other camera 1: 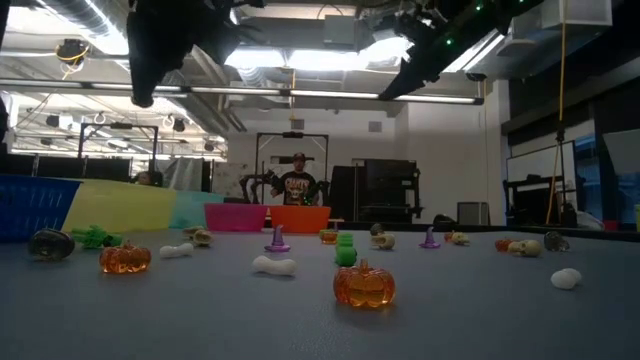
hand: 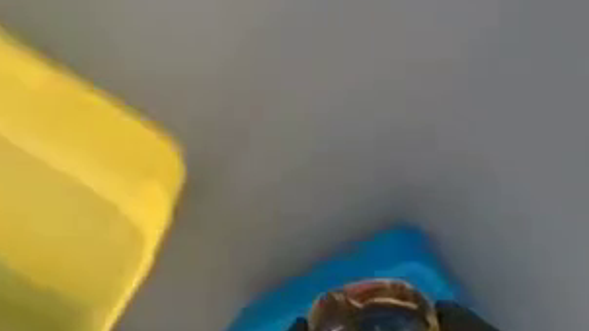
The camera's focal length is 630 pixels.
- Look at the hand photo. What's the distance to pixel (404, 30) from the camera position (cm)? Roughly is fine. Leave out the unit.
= 23
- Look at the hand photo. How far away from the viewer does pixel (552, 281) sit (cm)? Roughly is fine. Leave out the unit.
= 27
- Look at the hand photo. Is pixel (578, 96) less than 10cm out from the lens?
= No
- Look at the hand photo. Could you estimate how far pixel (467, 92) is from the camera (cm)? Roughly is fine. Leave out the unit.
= 24
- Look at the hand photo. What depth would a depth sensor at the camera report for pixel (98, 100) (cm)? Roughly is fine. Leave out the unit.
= 26
